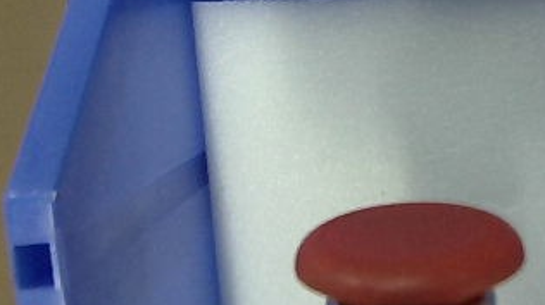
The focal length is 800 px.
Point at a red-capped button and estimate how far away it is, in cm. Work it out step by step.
Pixel: (406, 264)
Edges: (297, 263), (521, 263)
Span in pixels = 521 - 297 = 224 px
Physical span ≈ 4.3 cm
Distance from the camera = focal length × physical span / span in pixels = 800 × 4.3 / 224 = 15.4 cm
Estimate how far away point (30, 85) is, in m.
0.311
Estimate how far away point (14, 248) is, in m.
0.173
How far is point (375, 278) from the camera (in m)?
0.140
